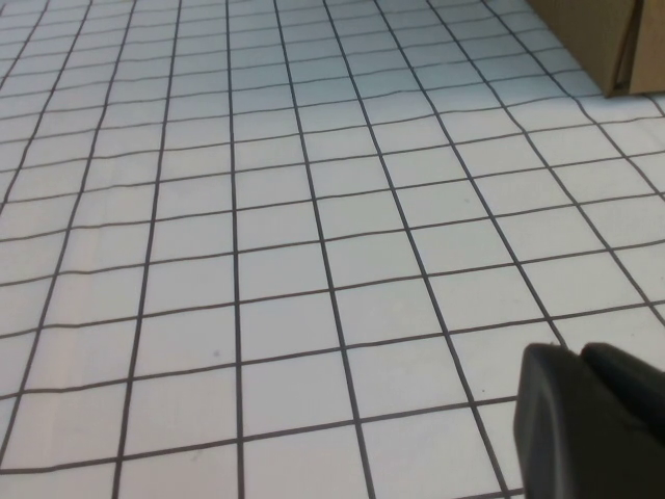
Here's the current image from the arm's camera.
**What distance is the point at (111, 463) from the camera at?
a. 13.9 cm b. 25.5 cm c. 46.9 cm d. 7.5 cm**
b.

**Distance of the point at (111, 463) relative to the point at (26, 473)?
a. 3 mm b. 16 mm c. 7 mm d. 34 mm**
d.

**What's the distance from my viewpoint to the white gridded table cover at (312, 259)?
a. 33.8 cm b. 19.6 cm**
a.

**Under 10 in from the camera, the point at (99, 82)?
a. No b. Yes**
a.

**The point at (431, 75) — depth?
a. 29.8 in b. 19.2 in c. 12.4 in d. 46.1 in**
b.

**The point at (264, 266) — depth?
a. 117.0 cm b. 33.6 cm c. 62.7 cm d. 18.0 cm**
b.

